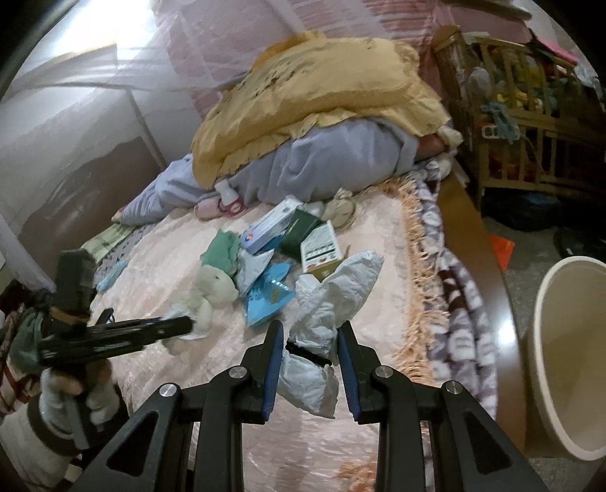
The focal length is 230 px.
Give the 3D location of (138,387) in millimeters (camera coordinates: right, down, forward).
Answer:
(-264, 188, 265)

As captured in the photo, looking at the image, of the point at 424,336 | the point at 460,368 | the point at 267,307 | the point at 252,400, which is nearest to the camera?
the point at 252,400

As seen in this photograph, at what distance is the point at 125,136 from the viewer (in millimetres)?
1333

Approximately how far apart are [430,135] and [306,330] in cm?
42.6

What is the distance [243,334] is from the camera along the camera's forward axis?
28.2cm

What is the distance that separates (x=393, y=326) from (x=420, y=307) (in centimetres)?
3.4

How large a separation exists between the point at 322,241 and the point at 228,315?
17.3cm

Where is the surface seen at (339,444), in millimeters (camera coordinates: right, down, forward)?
(27, 135, 143)

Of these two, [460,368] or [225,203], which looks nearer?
[460,368]

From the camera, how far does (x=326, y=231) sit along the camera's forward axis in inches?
12.98

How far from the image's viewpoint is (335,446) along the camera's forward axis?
0.142 metres

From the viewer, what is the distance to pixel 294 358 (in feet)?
0.373

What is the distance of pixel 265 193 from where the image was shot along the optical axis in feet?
1.689

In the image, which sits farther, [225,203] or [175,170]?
[175,170]

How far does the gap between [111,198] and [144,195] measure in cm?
61.9

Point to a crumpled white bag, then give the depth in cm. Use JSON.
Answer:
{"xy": [333, 302], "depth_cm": 11.5}

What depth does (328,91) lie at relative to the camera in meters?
0.328

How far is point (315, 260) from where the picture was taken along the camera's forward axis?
0.289m
